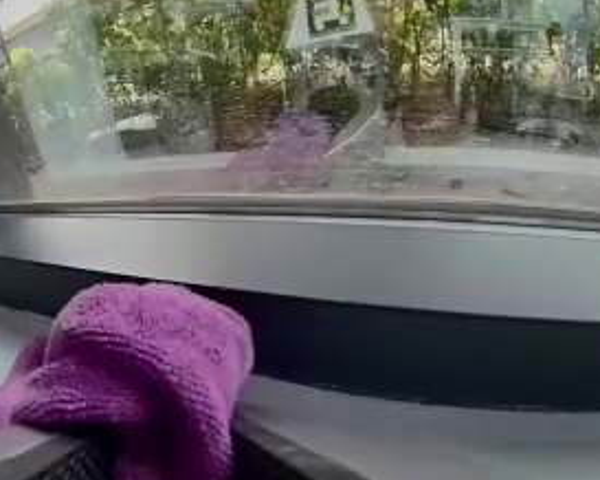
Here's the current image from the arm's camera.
[request] How far is the surface at (302, 183) from where the picture was taken? [cm] Number only.
[reply] 20.2
[request] Estimate the distance that separates the surface at (372, 126) and the cloth at (143, 410). [cm] Number only.
[reply] 17.2
[request] What is the distance between the surface at (124, 263) and the surface at (302, 183), measured point to point? [cm] Number only.
[reply] 11.2
[request] Along the viewing direction, how far away is the surface at (23, 80)? [cm] Number only.
[reply] 19.6
